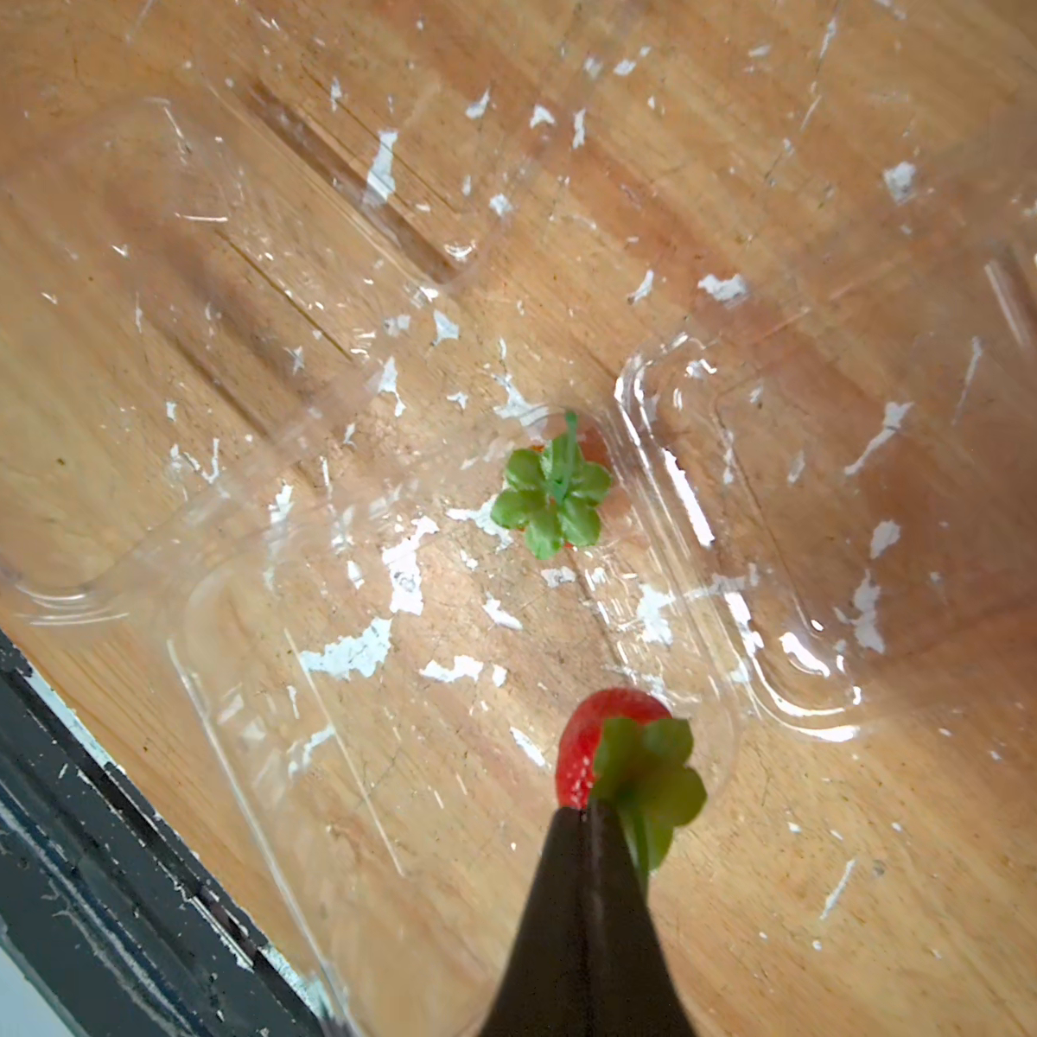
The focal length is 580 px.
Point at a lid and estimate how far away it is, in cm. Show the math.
Location: (941, 437)
Endpoints: (843, 236), (1033, 661)
Span in the image = sqrt((1033 - 843)^2 + (661 - 236)^2) = 466 px
True span: about 10.8 cm
Distance from the camera = focal length * true span / span in the image = 580 * 10.8 / 466 = 13.4 cm
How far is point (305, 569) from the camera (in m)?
0.19
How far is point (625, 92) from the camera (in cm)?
14.8
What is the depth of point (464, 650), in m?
0.18
